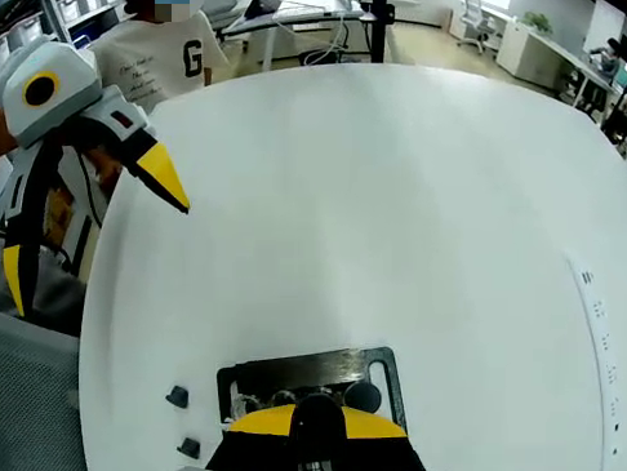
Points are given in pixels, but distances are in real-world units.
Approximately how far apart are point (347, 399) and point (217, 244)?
18.9cm

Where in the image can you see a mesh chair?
[19,400]

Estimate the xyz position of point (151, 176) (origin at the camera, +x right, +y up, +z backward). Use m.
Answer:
(-0.096, 0.039, -0.142)

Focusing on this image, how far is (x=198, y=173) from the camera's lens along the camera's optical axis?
12.37 inches

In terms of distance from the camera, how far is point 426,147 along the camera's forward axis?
1.036ft

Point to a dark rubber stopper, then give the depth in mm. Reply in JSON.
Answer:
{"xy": [363, 396], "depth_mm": 123}

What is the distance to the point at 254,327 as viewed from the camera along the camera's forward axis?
0.689ft

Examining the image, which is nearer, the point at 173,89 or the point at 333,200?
the point at 333,200

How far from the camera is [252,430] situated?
7.3 cm

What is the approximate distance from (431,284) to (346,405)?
0.139 m

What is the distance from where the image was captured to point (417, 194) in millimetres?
274

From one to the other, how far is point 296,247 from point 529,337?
0.241 meters

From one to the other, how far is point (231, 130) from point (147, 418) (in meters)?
0.361

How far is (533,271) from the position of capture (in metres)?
0.219

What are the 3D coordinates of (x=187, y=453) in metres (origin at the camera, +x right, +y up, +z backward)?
(-0.098, -0.162, -0.142)

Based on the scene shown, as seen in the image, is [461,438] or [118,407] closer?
[461,438]

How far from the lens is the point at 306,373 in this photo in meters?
0.149

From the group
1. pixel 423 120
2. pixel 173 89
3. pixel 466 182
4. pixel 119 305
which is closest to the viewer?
pixel 119 305

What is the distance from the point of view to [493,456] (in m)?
0.132
